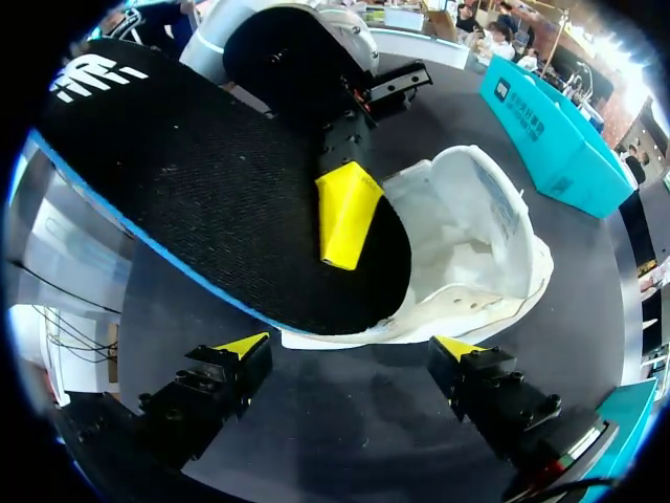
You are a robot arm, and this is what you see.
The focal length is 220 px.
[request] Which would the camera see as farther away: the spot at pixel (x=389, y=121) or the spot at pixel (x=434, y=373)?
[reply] spot at pixel (x=389, y=121)
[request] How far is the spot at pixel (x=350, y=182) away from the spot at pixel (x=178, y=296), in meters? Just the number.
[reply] 0.244
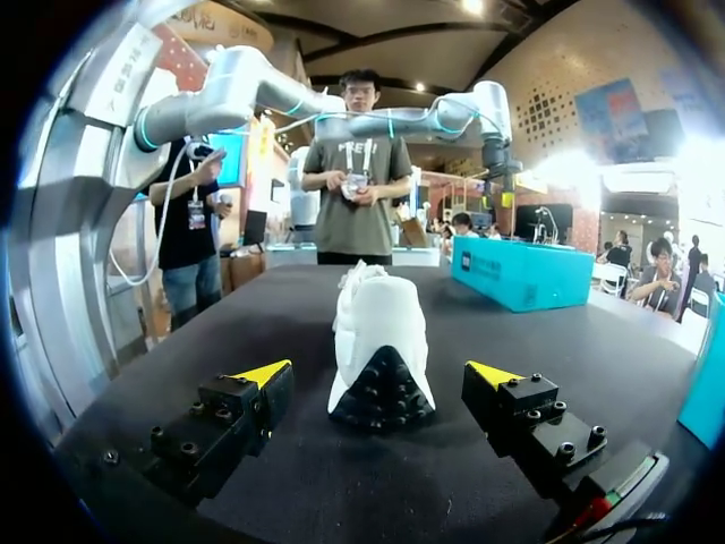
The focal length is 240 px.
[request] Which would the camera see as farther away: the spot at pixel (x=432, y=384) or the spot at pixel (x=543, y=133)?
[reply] spot at pixel (x=543, y=133)
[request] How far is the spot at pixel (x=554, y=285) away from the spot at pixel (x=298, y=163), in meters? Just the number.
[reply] 1.436
